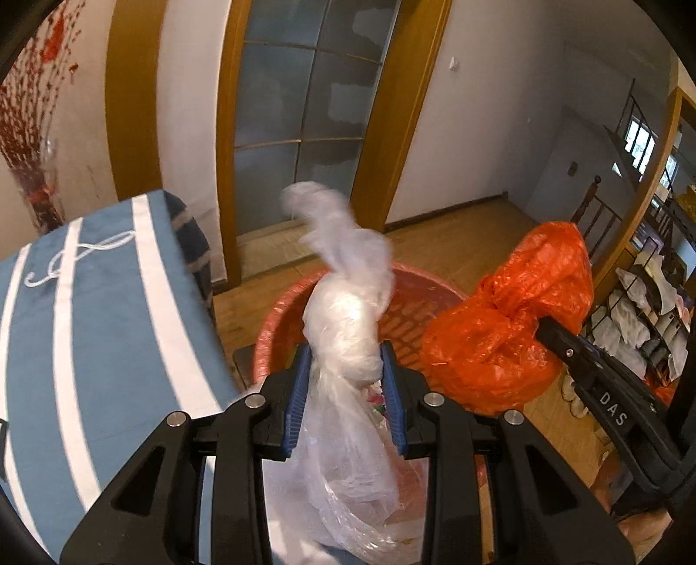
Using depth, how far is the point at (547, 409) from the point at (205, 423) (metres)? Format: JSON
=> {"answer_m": 1.556}
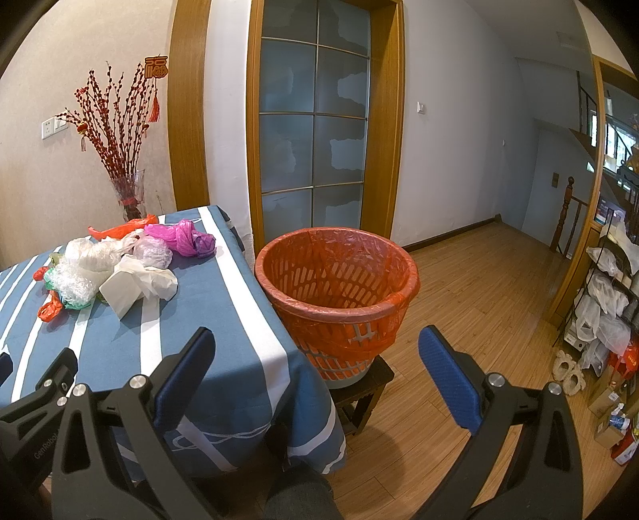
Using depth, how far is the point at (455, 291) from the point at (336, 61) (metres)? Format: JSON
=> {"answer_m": 1.808}
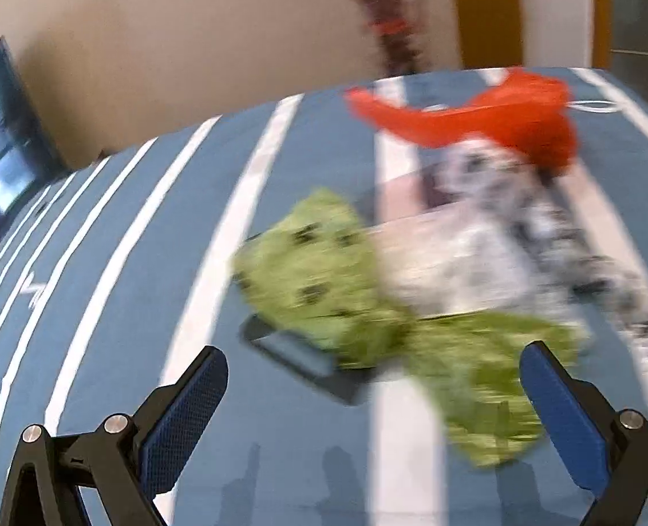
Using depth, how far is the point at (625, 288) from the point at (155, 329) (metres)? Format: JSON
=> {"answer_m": 0.287}
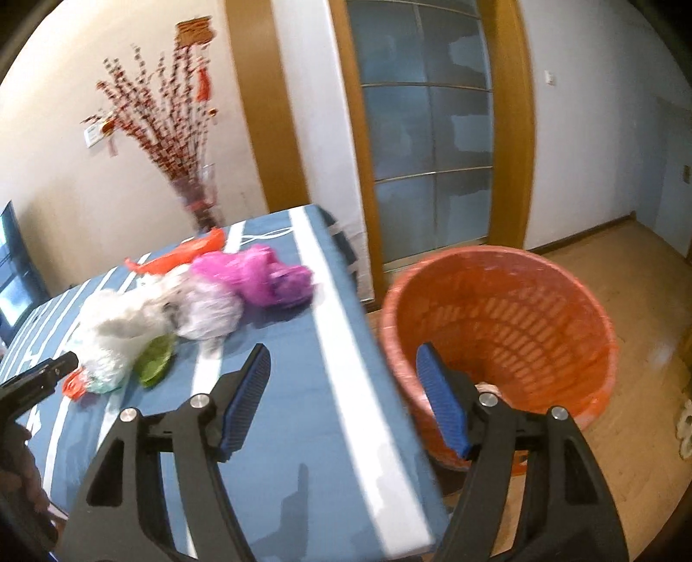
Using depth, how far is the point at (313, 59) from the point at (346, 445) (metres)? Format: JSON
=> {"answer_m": 1.030}
